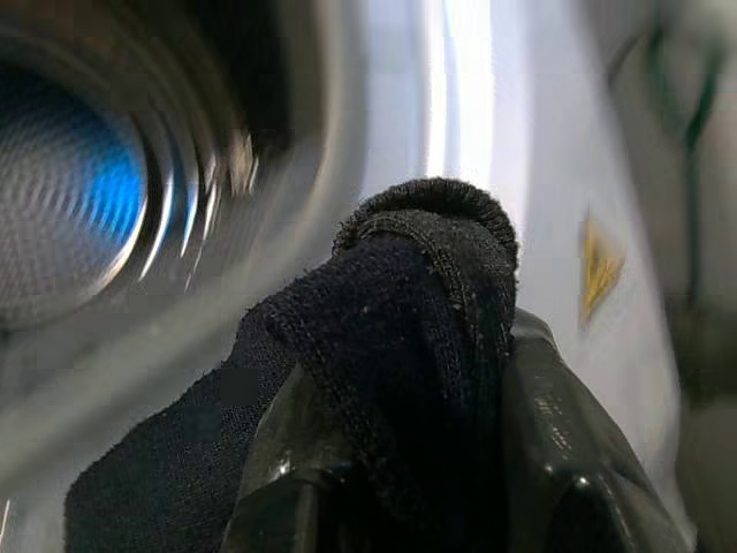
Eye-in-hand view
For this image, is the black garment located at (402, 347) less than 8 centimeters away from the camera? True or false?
True

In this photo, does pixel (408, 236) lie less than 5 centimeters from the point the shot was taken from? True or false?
False

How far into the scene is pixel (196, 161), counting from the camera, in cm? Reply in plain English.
About 59.7 centimeters.

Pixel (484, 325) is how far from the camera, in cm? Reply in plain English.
About 6.7 centimeters from the camera.

